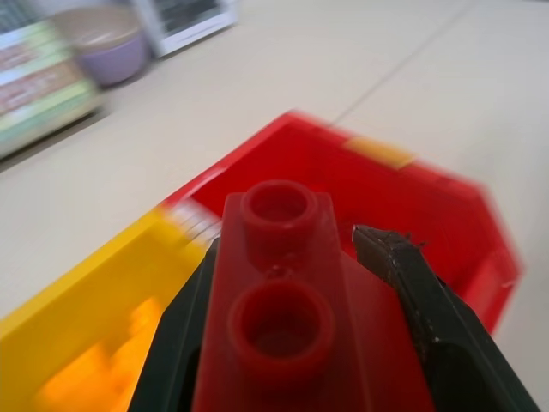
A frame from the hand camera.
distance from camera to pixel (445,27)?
496mm
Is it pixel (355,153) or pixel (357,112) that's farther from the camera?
pixel (357,112)
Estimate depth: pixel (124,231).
191mm
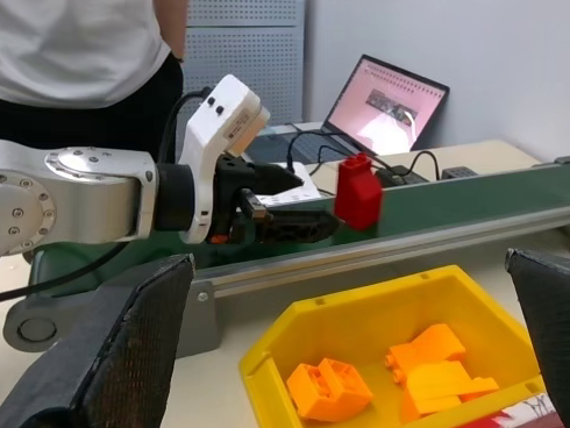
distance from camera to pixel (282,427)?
278mm
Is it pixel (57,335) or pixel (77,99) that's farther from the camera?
pixel (77,99)
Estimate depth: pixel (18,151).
286mm
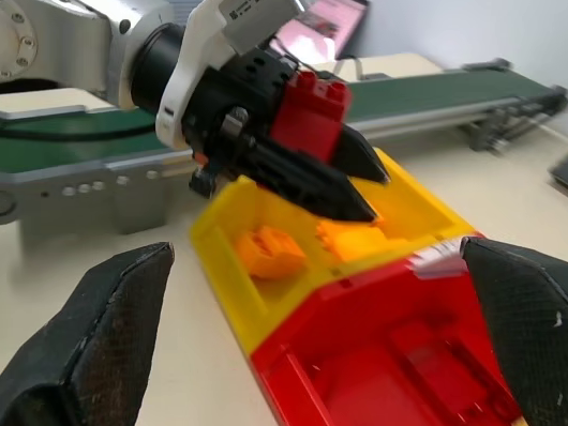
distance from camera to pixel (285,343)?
255mm
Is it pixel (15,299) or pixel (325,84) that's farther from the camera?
pixel (15,299)
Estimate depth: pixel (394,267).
275mm
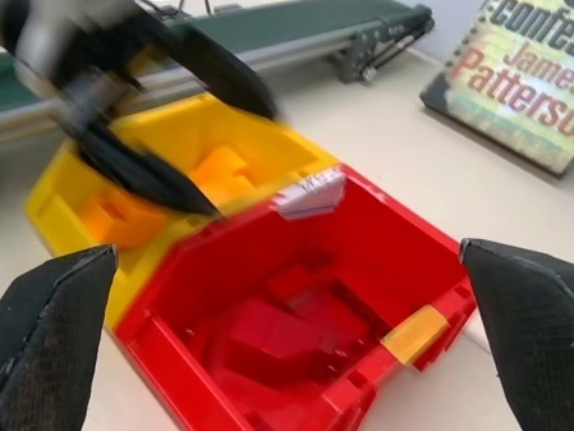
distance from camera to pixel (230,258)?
303mm
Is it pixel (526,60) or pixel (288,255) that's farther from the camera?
pixel (526,60)
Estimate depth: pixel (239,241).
300mm
